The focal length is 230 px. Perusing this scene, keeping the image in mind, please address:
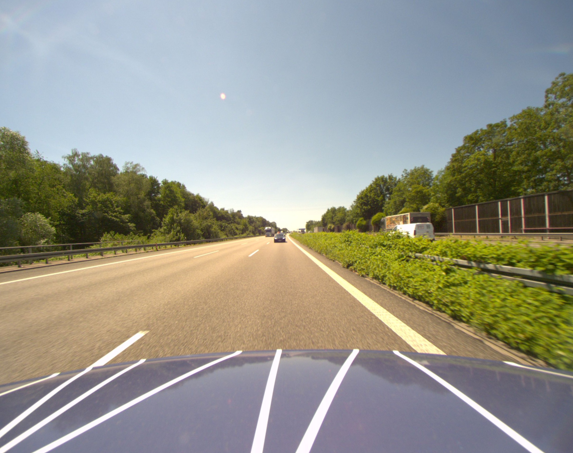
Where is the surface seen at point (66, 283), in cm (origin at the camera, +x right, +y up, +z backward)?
(-796, -208, -783)

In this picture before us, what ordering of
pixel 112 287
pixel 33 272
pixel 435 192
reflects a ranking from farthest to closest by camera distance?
pixel 435 192
pixel 33 272
pixel 112 287

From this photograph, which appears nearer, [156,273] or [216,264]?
[156,273]

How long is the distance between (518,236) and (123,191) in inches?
2971

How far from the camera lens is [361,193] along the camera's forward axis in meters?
71.8

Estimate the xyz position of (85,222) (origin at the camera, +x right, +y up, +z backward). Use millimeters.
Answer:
(-40495, 778, -44404)

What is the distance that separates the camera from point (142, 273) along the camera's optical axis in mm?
9913

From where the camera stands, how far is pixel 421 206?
145ft

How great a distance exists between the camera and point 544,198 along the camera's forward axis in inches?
846

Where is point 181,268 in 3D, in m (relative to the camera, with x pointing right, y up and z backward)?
(-5.29, -2.09, -11.09)

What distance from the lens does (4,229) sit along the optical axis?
59.4ft

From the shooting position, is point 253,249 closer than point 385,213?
Yes

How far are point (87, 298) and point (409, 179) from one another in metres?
51.0

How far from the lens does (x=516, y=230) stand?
957 inches

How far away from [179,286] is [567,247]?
24425 millimetres

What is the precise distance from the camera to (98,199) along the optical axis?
4340cm

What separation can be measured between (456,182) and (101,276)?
1691 inches

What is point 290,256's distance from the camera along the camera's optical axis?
50.0 ft

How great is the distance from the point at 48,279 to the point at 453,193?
4450cm

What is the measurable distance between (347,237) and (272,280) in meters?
8.60

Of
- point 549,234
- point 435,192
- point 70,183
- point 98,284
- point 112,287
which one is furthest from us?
point 70,183

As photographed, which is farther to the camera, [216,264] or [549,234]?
[549,234]

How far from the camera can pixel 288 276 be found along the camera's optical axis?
8.59m
